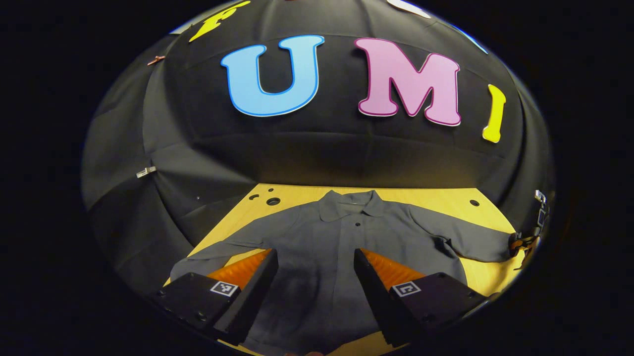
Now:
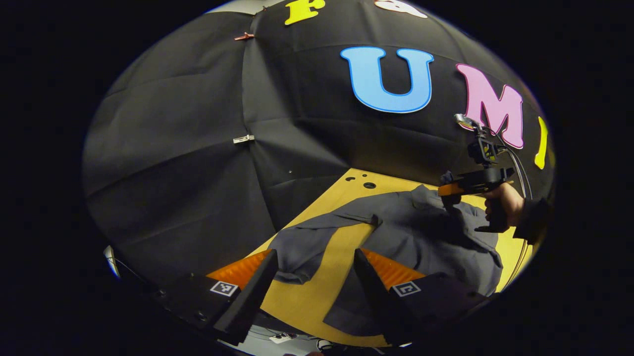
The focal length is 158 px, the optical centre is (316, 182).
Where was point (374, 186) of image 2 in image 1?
[278, 201]
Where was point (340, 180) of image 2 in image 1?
[243, 200]
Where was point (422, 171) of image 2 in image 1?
[333, 174]
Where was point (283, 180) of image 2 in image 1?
[193, 207]
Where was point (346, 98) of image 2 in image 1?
[230, 109]
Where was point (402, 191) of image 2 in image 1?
[308, 203]
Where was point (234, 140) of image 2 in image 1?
[137, 175]
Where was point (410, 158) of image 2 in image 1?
[310, 163]
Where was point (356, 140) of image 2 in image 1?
[248, 153]
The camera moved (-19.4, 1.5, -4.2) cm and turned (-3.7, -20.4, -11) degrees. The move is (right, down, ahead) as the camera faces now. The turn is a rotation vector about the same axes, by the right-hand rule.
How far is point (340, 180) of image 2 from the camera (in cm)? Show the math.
Same point in image 1: (243, 200)
Lens distortion: too large to triangulate
Depth ≈ 71.1 cm
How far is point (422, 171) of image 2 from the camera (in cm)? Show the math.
Same point in image 1: (333, 174)
Lens distortion: too large to triangulate
Depth ≈ 56.2 cm
